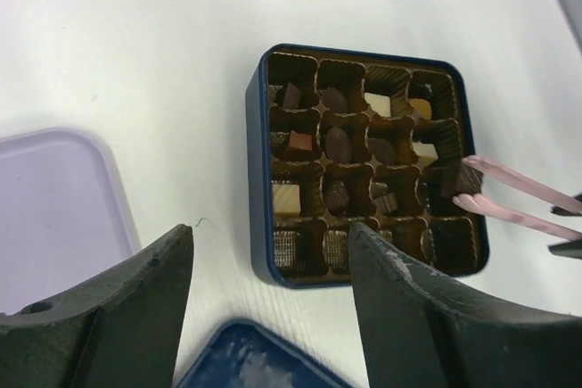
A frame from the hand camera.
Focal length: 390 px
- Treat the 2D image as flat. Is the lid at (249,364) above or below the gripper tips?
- Below
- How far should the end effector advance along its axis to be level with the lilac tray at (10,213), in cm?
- 7.7 cm
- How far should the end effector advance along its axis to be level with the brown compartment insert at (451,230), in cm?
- 9.0 cm
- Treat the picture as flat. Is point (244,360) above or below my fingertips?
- Below
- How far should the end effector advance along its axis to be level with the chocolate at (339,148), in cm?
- 14.7 cm
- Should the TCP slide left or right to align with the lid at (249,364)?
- Left
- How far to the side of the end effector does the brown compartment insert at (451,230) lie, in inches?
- Right: 5.8 in
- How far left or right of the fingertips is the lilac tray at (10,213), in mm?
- Left: 185 mm
